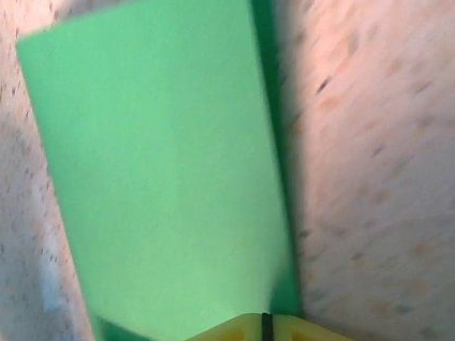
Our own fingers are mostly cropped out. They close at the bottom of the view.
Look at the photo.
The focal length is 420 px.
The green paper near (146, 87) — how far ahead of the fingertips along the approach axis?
3.8 cm from the fingertips.

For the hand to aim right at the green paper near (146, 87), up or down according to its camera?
It's up.

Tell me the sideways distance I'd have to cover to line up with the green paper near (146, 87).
My estimate is 3.1 cm left.

